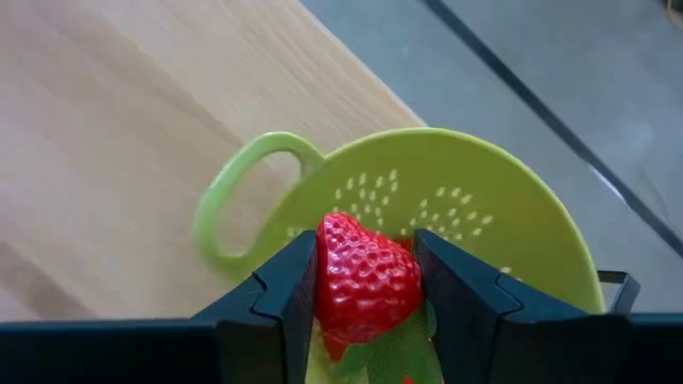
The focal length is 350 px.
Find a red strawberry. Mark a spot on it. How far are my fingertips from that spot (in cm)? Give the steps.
Where the fingertips would meet: at (372, 250), depth ≈ 10.9 cm
Red strawberry: at (368, 291), depth ≈ 9.0 cm
Forward = object depth - fingertip depth = 9.0 - 10.9 = -1.9 cm
Right of the fingertips ≈ -0.3 cm
Down from the fingertips ≈ 0.8 cm
Distance = sqrt(forward^2 + right^2 + down^2) = sqrt((-1.9)^2 + (-0.3)^2 + 0.8^2) = 2.1 cm
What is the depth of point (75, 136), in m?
0.168
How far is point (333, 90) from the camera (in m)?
0.208
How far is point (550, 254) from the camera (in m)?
0.159
